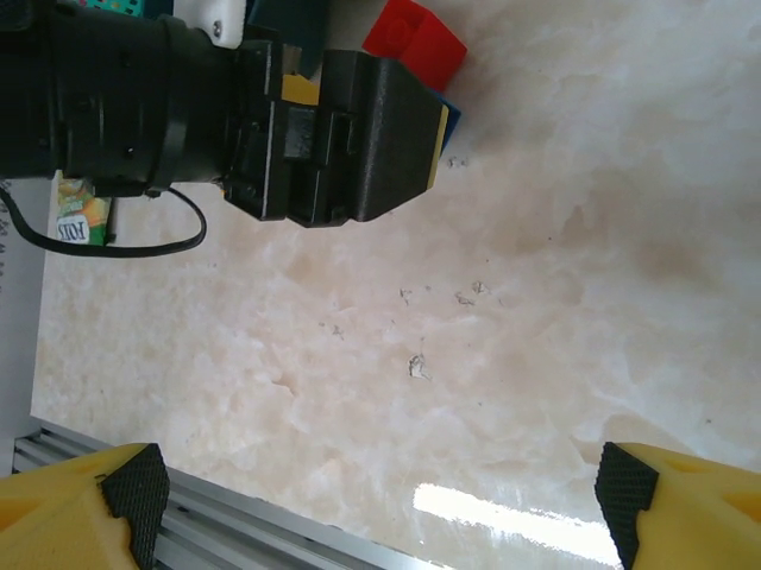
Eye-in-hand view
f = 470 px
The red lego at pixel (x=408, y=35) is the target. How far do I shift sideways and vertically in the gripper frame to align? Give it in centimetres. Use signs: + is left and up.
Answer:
-1.4, 8.6
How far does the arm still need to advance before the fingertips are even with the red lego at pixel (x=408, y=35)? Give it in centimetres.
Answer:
19.7
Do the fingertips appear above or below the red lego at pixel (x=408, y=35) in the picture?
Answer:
below
